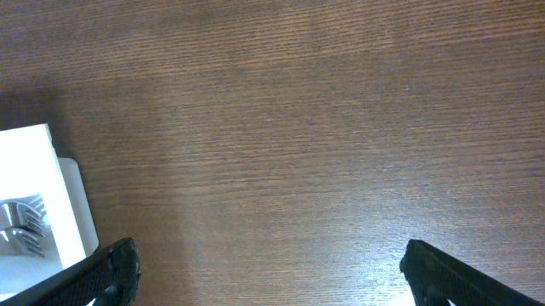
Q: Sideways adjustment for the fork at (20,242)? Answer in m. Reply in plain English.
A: The sideways correction needed to align the end effector with the fork at (20,242) is 0.213 metres left.
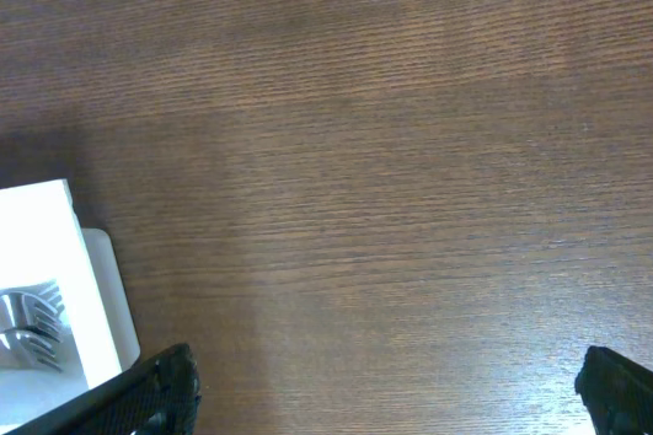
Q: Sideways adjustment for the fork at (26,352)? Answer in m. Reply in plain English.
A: The sideways correction needed to align the end effector with the fork at (26,352) is 0.213 metres left.
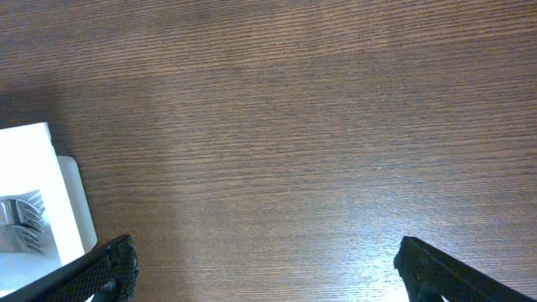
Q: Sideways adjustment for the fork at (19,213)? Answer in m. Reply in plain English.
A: The sideways correction needed to align the end effector with the fork at (19,213) is 0.211 metres left.
